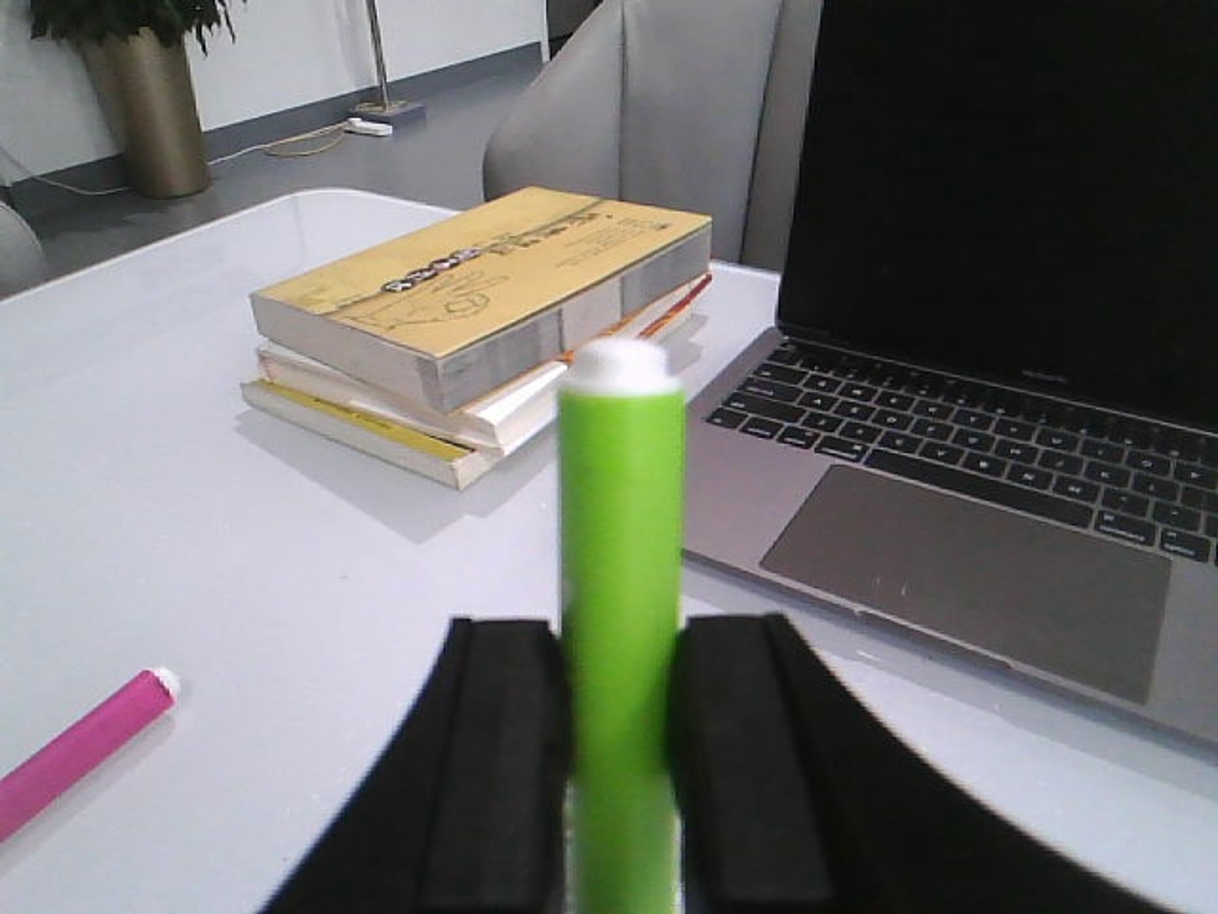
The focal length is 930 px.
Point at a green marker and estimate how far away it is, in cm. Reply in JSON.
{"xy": [619, 398], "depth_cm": 9.7}
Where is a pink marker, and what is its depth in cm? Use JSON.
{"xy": [99, 734], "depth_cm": 30.6}
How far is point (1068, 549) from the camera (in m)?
0.376
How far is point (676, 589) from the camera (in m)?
0.107
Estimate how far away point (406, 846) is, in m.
0.075
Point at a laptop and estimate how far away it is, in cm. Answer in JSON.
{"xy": [962, 446], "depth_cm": 43.9}
